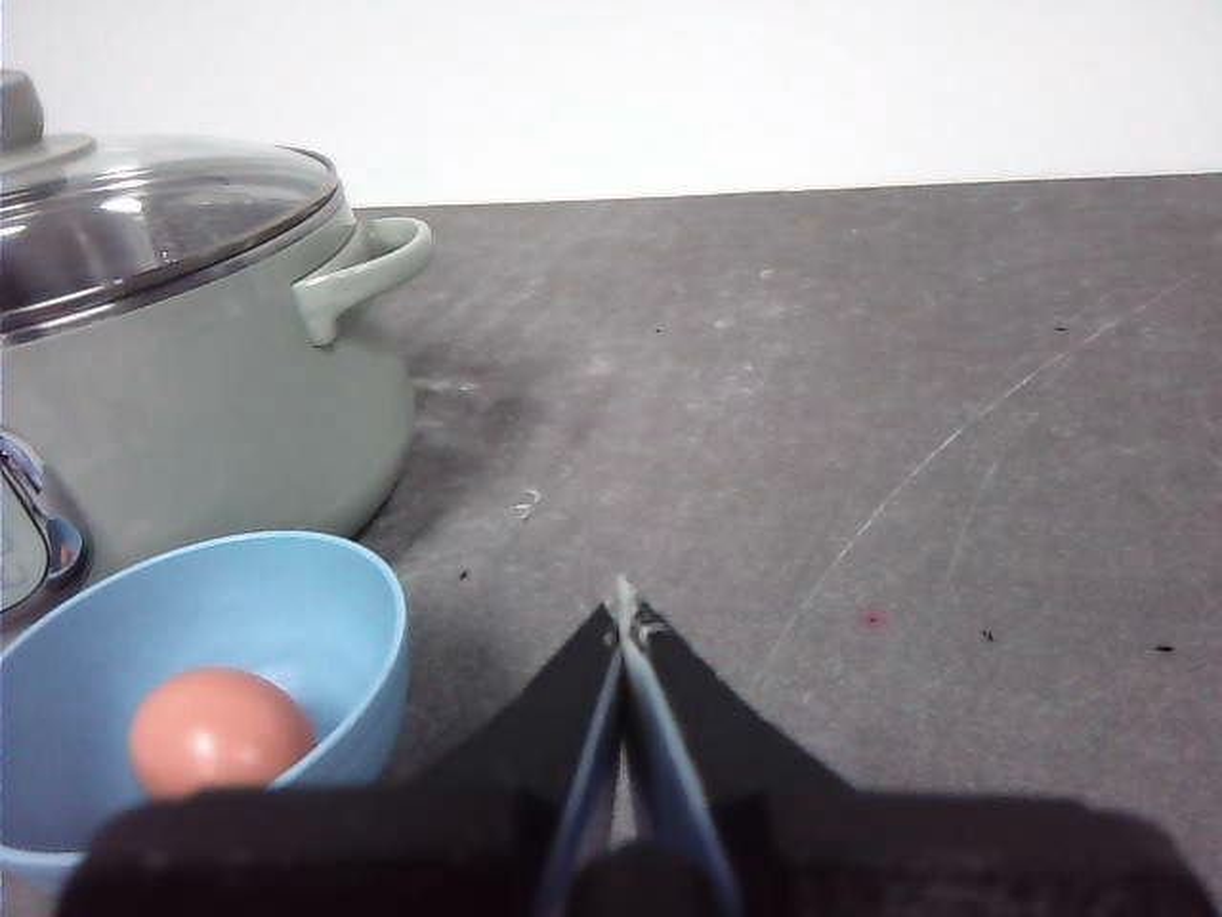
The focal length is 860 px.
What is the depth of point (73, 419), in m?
0.26
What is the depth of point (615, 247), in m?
0.67
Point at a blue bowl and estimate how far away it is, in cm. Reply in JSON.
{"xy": [302, 610], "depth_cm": 29.1}
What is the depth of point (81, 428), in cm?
26.0
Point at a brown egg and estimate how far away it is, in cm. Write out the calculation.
Location: (214, 726)
Edge pixels: (129, 742), (302, 715)
Apparent size = sqrt((302 - 129)^2 + (742 - 715)^2) = 175 px
Real size ≈ 4.8 cm
Depth = focal length * real size / apparent size = 860 * 4.8 / 175 = 23.6 cm
